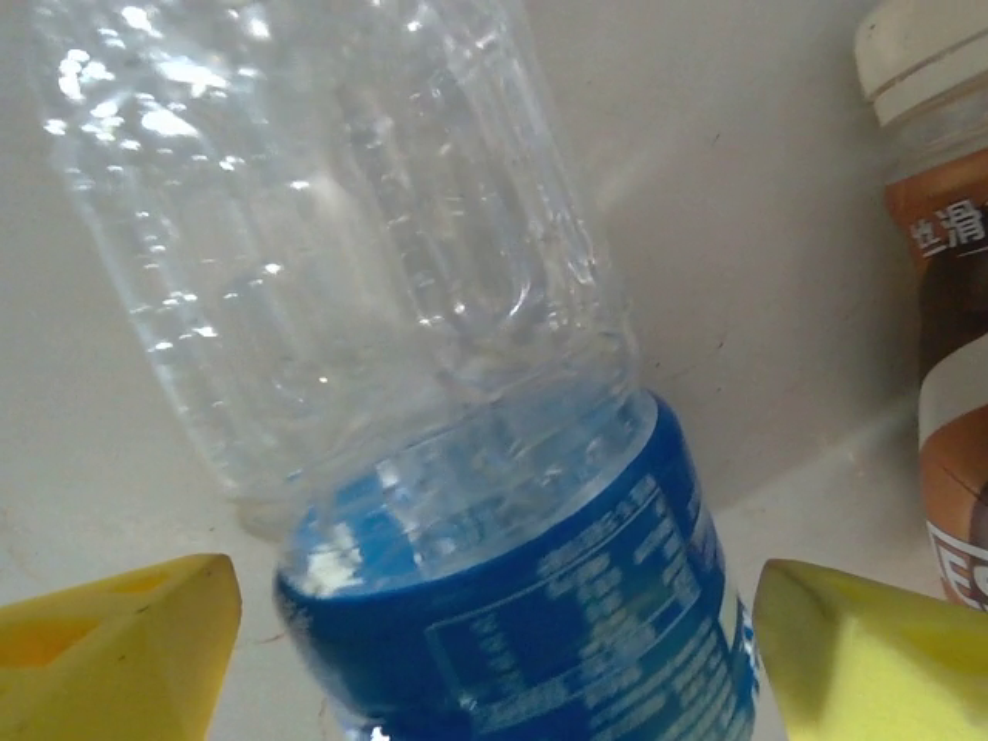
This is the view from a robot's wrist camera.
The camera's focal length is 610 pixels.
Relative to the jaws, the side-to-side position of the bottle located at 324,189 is 1.3 inches to the left.
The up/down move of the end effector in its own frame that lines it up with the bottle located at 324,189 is 2.0 inches up.
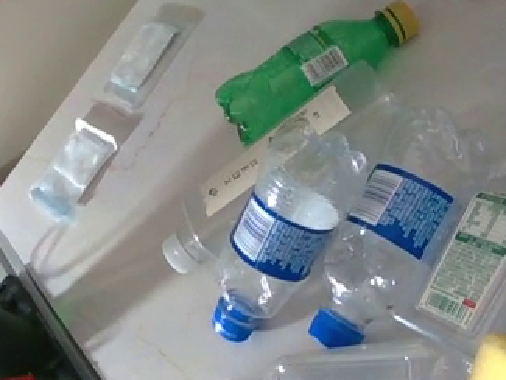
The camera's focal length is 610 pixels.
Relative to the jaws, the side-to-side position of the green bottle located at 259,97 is 2.2 inches to the right.
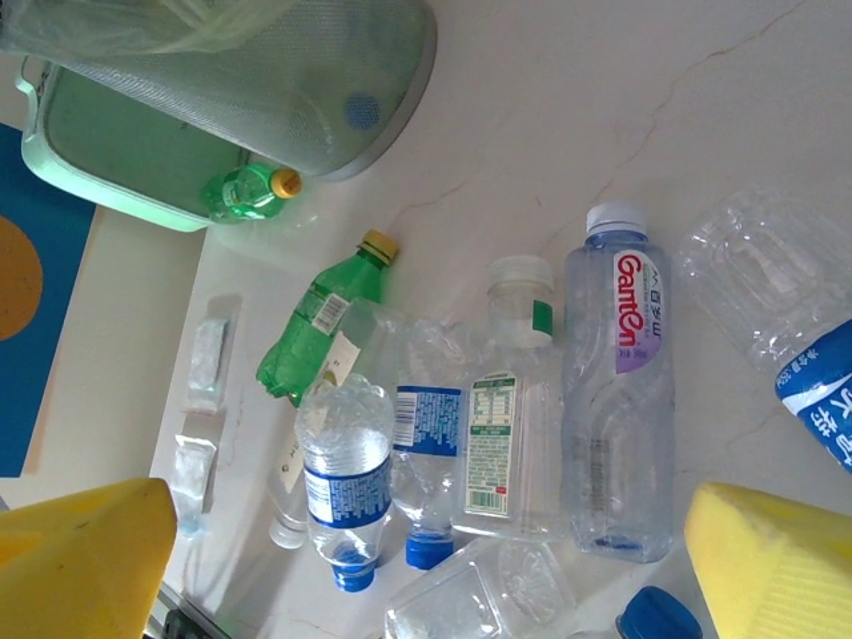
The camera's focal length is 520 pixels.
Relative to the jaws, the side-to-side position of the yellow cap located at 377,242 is 1.7 inches to the left.
